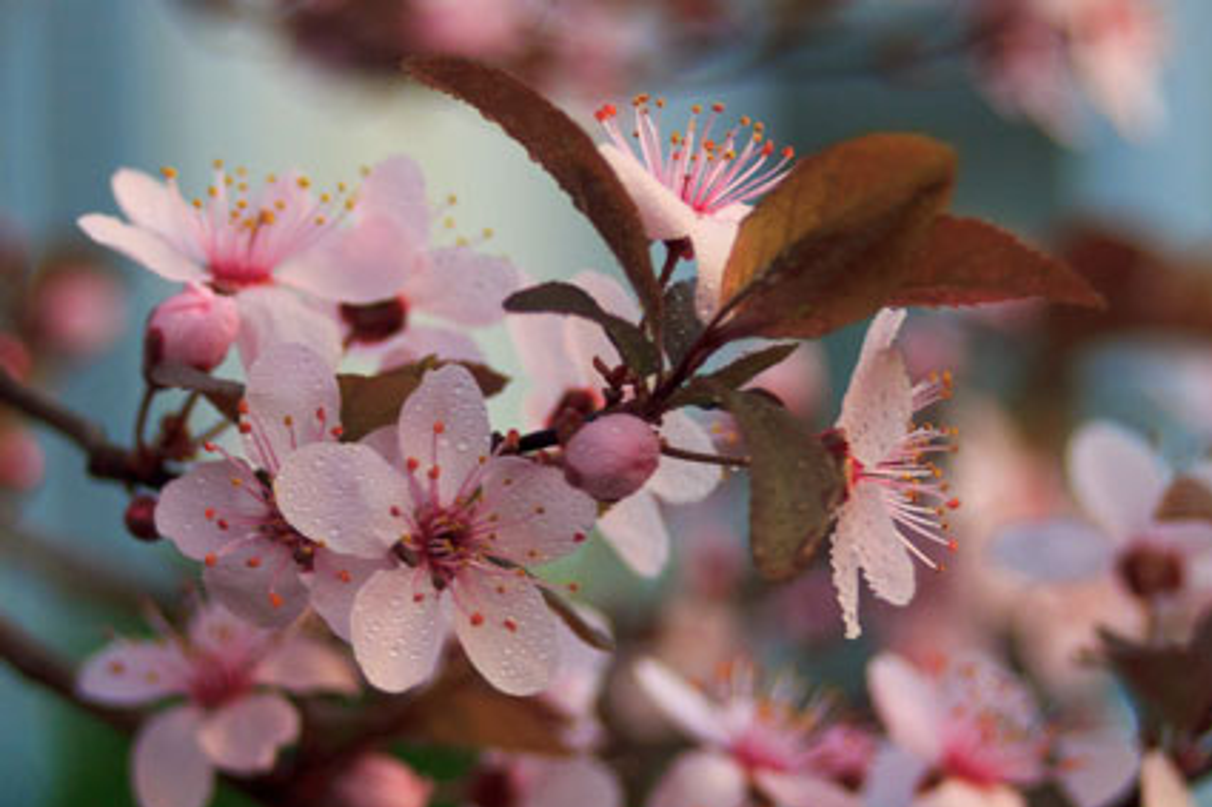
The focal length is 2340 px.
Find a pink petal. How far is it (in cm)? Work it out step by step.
Location: (876, 394)
Edges: (868, 463), (888, 312)
Apparent size = √((888 - 868)² + (463 - 312)²) = 152 px
Physical size ≈ 1.1 cm
Depth = focal length × physical size / apparent size = 2340 × 1.1 / 152 = 16.9 cm
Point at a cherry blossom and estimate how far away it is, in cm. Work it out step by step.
Location: (440, 540)
Edges: (369, 446), (537, 691)
Apparent size = √((537 - 369)² + (691 - 446)²) = 297 px
Physical size ≈ 2.1 cm
Depth = focal length × physical size / apparent size = 2340 × 2.1 / 297 = 16.5 cm
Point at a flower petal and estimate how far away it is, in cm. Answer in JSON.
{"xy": [446, 429], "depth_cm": 16.3}
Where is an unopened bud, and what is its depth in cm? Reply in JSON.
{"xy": [611, 457], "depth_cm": 15.5}
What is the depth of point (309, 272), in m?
0.18
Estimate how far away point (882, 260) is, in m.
0.16
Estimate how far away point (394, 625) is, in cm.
16.1
